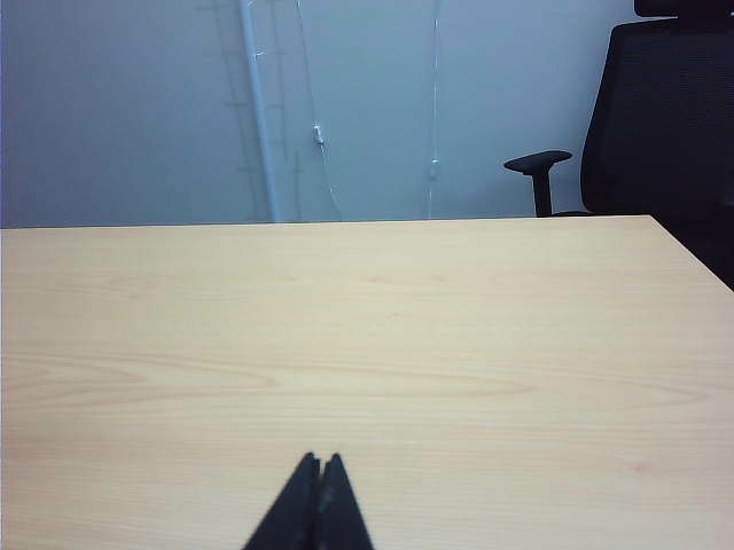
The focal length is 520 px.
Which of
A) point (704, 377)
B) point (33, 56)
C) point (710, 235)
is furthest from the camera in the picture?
point (33, 56)

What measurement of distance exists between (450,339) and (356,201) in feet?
5.733

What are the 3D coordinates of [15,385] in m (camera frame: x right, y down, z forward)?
(-0.298, 0.093, 0.435)

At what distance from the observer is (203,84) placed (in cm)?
201.1

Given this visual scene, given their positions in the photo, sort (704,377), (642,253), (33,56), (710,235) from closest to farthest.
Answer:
1. (704,377)
2. (642,253)
3. (710,235)
4. (33,56)

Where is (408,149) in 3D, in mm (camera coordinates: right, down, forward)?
(140, -490, 2061)

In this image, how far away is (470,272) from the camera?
1.919 feet

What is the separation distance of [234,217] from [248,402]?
6.322 ft

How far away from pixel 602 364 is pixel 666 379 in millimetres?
45

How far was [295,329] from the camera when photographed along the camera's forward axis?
1.615 ft

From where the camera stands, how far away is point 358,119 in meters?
2.029

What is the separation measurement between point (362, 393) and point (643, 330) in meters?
0.255

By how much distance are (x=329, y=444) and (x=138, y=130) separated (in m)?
2.088

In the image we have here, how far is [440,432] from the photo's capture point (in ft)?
1.167

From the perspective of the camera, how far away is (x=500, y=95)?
1955mm

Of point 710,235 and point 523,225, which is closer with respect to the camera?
point 523,225

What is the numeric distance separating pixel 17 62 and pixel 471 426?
2377 millimetres

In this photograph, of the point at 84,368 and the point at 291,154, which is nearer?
the point at 84,368

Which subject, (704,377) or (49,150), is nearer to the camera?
(704,377)

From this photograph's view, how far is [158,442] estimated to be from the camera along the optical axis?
14.24 inches

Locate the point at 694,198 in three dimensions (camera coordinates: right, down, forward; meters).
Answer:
(0.918, -0.213, 1.499)

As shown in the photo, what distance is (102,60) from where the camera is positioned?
1.994 meters

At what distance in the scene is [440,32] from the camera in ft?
6.191
